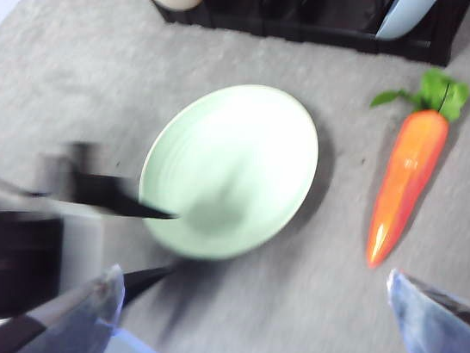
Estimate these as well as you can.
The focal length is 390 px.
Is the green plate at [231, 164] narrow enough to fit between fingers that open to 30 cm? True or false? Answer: True.
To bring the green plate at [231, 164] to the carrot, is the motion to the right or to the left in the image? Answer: Right.
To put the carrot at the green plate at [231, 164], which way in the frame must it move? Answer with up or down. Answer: Down.
